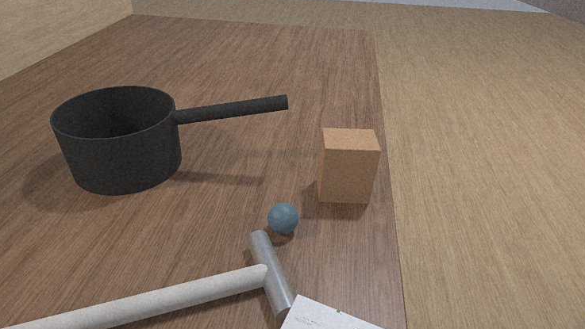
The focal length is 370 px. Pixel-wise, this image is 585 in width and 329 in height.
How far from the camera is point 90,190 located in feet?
1.701

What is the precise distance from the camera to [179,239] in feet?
1.498

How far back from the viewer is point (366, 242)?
469 millimetres

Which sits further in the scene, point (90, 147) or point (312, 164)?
point (312, 164)

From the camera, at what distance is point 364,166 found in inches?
19.41

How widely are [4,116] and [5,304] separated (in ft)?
1.552

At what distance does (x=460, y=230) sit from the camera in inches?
54.09

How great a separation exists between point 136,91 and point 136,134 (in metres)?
0.156

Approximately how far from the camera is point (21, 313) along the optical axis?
36.3 cm

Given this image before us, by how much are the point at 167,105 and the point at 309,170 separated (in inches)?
9.93

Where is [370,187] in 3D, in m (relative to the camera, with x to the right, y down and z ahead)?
(0.107, 0.032, 0.513)

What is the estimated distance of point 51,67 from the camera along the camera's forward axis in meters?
0.895

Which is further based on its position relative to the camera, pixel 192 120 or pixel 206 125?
pixel 206 125

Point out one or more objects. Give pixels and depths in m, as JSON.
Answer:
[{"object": "box", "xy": [347, 165], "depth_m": 0.491}, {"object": "pot", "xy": [136, 151], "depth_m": 0.492}, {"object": "ball", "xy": [282, 218], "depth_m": 0.449}, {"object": "hammer", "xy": [135, 308], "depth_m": 0.350}]

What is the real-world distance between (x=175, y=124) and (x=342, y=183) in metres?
0.256

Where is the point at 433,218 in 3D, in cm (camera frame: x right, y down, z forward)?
(53.5, 20.5, 142.0)

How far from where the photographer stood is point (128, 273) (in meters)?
0.411

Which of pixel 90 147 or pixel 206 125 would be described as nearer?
pixel 90 147
